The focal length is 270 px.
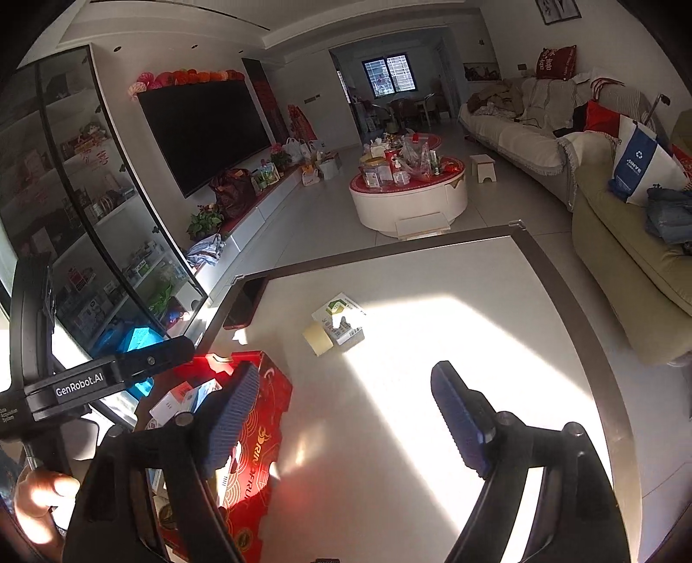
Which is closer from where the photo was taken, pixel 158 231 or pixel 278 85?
pixel 158 231

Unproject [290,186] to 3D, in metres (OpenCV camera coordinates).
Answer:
(-0.676, -1.316, 3.095)

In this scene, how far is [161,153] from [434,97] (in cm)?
560.2

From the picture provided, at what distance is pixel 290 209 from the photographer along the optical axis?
2687mm

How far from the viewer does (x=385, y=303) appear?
1.502ft

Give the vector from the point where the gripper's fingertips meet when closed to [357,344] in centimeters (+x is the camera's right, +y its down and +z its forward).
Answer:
(1.9, 4.4, 27.9)

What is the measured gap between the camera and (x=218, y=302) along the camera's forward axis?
1702 millimetres

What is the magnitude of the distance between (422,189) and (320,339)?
1.186 metres

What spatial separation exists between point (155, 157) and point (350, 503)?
88.85 inches

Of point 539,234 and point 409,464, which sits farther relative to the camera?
point 539,234

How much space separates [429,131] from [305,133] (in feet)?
7.675

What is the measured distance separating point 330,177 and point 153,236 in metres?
2.450

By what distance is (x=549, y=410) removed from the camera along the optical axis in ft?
0.739

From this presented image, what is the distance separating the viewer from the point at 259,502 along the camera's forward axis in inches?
9.14

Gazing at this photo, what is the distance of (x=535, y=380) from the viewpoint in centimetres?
26.2

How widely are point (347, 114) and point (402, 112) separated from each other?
1177 mm

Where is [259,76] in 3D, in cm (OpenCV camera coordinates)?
(-128.9, -326.9, 290.7)

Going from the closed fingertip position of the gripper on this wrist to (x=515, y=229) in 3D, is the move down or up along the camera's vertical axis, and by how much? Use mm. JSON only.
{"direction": "up", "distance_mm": 178}

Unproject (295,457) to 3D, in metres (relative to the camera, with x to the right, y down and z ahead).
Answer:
(-0.064, 0.212, 0.294)

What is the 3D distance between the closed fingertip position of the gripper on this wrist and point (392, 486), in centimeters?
21.3

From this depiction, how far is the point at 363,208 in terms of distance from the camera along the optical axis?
1562mm

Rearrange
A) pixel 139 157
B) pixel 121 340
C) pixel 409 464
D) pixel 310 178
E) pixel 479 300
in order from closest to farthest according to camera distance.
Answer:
1. pixel 409 464
2. pixel 479 300
3. pixel 121 340
4. pixel 139 157
5. pixel 310 178

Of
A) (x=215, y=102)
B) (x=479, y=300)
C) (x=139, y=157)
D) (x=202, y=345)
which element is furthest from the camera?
(x=215, y=102)

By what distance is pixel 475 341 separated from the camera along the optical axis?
341 mm

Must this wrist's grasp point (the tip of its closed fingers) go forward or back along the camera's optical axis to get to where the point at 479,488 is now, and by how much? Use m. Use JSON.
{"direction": "forward", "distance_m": 0.069}

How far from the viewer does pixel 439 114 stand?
475.4 cm

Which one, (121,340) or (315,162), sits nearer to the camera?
(121,340)
